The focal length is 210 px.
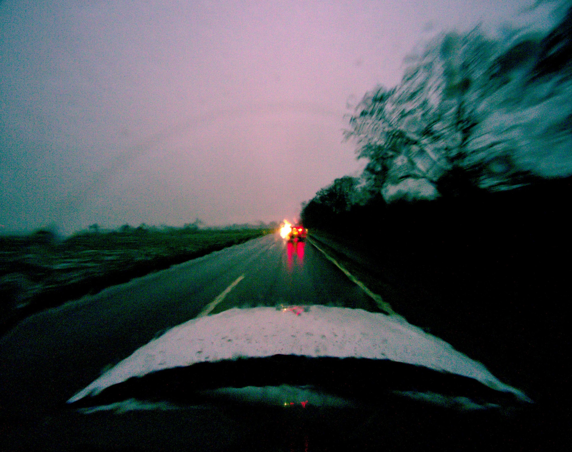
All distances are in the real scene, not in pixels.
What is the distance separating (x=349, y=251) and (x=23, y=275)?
20.1m

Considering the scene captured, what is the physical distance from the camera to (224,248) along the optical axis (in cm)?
1850

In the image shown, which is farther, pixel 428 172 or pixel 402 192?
pixel 402 192

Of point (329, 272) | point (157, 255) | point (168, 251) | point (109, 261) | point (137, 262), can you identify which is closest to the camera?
point (329, 272)

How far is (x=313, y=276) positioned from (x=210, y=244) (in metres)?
30.1

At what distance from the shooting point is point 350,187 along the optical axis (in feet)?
122

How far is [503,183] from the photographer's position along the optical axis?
9.31 meters

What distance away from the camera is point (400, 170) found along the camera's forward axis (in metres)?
15.8

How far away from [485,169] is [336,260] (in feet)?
25.4

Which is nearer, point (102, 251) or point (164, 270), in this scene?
point (164, 270)

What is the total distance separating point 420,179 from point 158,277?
19.4 m

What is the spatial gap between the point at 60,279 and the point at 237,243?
13962 millimetres

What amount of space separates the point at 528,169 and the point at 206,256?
15.7 metres

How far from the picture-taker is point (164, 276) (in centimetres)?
740

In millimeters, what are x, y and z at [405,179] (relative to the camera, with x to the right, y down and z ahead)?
(8500, -3250, 15703)

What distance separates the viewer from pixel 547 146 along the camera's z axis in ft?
20.6

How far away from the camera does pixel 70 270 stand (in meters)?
14.3

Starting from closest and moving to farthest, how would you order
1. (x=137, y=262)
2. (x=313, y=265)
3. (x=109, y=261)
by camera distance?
(x=313, y=265) → (x=137, y=262) → (x=109, y=261)

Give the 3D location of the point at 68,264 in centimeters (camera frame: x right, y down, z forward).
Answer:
(-1823, 324, 1763)

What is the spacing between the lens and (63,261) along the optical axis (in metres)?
20.0

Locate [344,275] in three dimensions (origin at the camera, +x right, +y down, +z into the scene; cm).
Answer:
(179, 165, 701)

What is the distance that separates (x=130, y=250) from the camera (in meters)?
28.8

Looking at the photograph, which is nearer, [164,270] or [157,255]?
[164,270]
